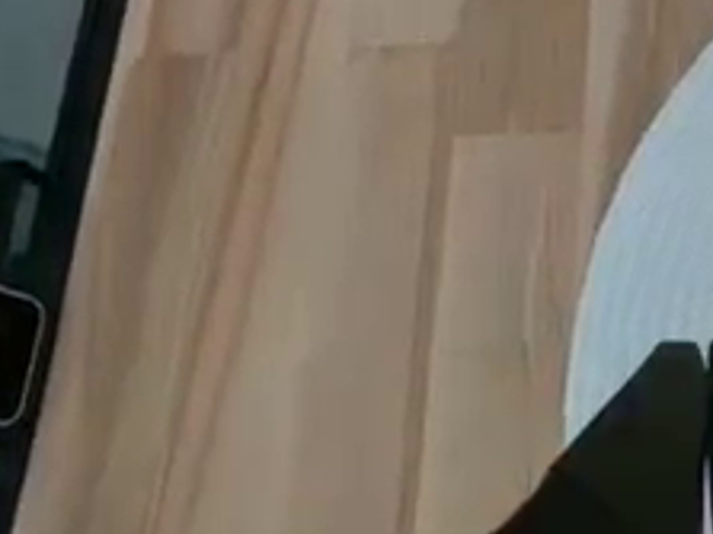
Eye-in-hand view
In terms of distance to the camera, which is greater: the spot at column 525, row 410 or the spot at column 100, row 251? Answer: spot at column 100, row 251
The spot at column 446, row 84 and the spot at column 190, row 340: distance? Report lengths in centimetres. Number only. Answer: 12.0
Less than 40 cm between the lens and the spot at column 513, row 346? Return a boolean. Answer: True
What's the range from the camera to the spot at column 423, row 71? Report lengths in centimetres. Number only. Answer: 35.4
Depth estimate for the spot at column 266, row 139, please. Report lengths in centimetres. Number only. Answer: 37.5
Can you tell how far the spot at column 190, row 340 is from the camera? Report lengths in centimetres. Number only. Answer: 36.5
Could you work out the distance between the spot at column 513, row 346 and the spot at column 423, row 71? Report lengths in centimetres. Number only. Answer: 10.3
